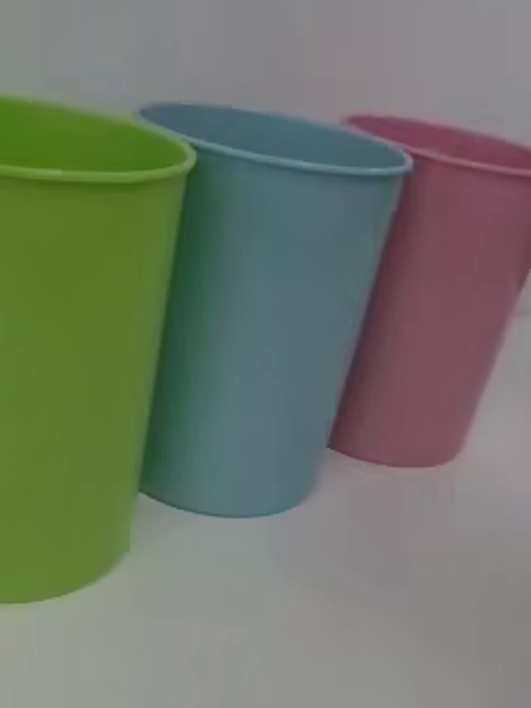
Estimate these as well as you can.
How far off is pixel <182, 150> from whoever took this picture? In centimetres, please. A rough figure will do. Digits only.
42
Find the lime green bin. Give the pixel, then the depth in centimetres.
<1, 344>, 35 cm
